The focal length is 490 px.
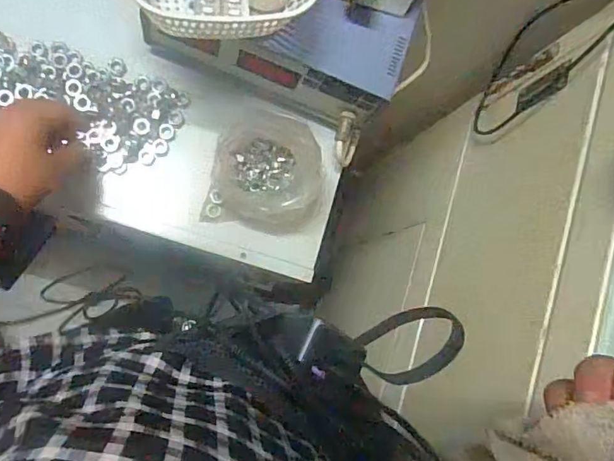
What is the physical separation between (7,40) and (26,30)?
0.192 feet

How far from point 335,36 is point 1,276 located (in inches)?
14.85

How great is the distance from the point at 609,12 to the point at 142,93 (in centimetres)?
50.7

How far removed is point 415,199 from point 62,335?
700 mm

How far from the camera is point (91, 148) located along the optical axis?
489mm

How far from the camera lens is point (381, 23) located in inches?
19.99

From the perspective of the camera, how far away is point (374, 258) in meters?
0.981

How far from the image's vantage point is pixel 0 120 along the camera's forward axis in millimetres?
362

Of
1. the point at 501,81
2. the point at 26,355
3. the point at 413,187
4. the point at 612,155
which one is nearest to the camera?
the point at 26,355

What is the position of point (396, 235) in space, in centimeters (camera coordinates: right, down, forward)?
(16.2, 1.2, 95.3)

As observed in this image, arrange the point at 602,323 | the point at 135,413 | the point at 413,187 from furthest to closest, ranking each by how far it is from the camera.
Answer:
the point at 413,187, the point at 602,323, the point at 135,413

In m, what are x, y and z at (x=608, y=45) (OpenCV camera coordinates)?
(0.306, -0.189, 0.569)

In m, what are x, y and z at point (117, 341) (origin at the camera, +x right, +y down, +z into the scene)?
(-0.150, 0.087, 0.367)

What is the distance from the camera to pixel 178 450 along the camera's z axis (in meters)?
0.203

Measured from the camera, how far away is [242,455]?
232mm

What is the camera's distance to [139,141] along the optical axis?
0.516 meters

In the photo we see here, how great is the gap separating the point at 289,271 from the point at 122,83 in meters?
0.274

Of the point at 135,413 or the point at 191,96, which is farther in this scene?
the point at 191,96

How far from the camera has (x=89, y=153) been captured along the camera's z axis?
48.7 centimetres

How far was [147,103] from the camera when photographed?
0.522m

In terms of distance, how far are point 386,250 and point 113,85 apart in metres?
0.604

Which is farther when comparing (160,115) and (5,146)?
(160,115)

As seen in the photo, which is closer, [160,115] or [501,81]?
[160,115]
